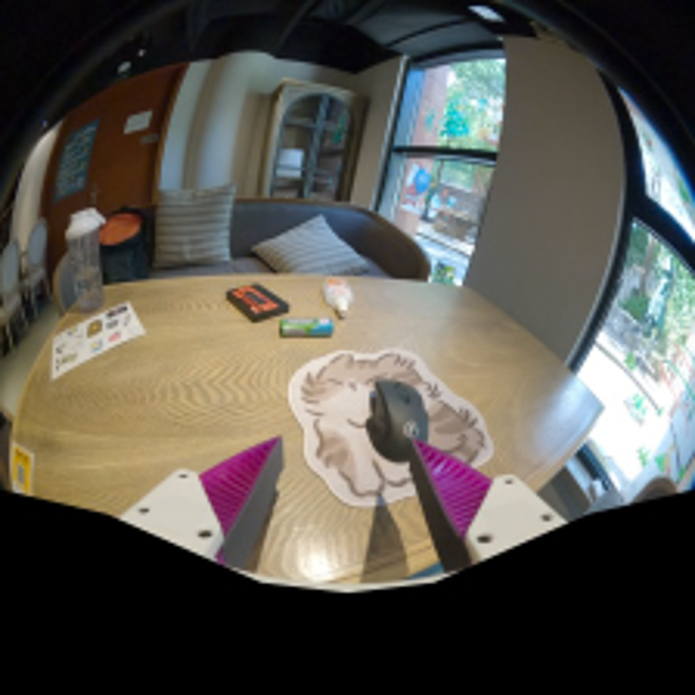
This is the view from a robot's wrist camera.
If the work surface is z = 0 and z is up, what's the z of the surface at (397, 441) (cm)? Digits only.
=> 2.4
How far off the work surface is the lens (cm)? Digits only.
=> 24.7
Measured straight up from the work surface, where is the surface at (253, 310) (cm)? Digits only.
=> 1.5
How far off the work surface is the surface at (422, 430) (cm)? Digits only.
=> 3.6
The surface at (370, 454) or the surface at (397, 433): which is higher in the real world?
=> surface at (397, 433)
